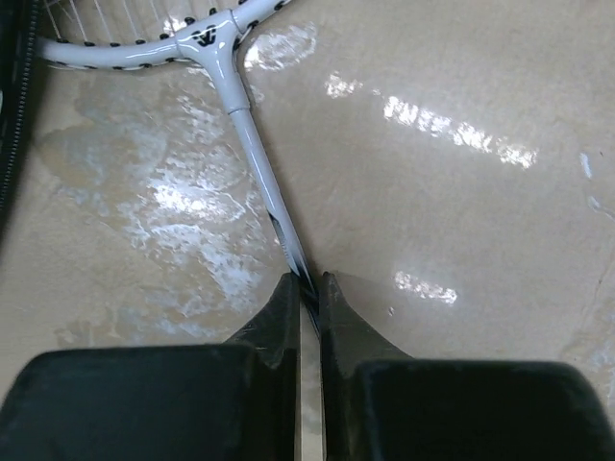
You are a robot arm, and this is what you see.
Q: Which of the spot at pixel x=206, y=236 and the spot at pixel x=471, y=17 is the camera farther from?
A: The spot at pixel x=206, y=236 is the farther one.
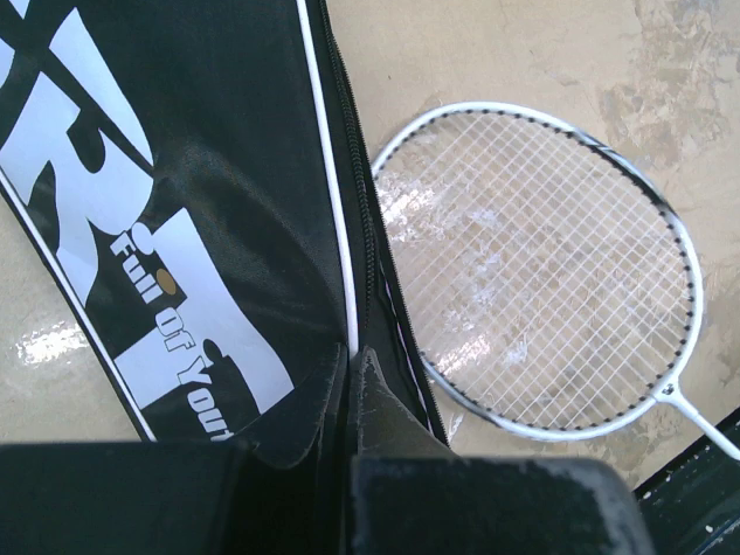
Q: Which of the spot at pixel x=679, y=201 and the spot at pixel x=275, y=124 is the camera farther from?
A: The spot at pixel x=679, y=201 is the farther one.
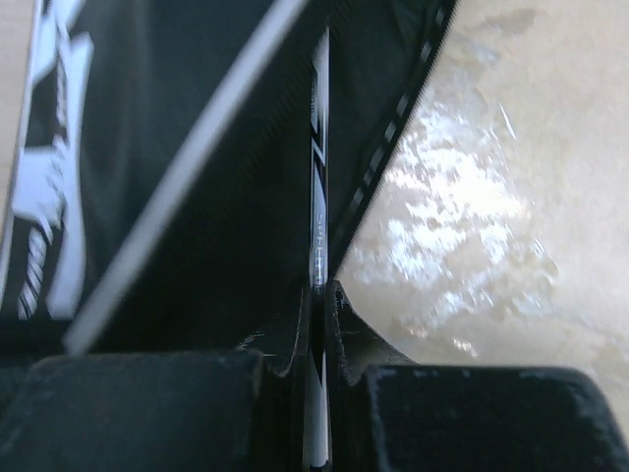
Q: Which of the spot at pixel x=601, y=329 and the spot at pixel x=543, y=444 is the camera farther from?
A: The spot at pixel x=601, y=329 is the farther one.
